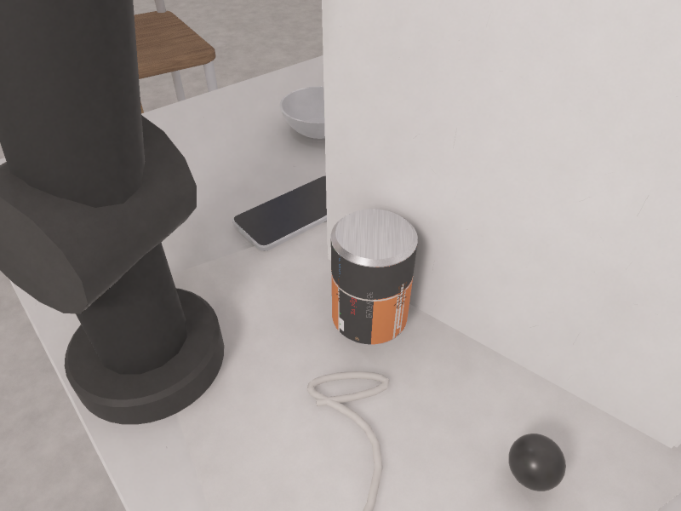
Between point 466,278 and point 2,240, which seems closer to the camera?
point 2,240

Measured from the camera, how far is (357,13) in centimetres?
37.4

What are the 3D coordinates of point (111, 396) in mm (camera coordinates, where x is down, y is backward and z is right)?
(111, -403, -180)

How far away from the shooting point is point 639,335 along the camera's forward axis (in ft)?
1.215

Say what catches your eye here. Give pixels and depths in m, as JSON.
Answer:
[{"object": "ball", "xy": [537, 462], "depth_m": 0.361}, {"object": "can", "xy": [372, 275], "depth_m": 0.416}, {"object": "phone", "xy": [284, 215], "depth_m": 0.613}]

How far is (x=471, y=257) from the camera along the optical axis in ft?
1.421

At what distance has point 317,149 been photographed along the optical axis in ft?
2.446

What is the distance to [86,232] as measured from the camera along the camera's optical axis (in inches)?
11.67

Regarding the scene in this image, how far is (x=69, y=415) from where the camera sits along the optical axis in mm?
1093

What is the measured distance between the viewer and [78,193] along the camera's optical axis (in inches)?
11.49

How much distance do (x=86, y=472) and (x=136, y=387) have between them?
75.2 centimetres

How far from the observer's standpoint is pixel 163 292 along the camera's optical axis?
1.285 feet

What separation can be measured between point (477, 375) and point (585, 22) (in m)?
0.294

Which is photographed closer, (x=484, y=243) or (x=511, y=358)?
(x=484, y=243)

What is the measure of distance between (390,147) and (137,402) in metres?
0.287

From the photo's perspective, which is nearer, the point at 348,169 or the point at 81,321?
the point at 81,321

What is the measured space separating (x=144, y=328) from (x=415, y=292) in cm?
25.2

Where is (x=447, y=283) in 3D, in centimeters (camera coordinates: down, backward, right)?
(2.5, -46.9, 9.8)
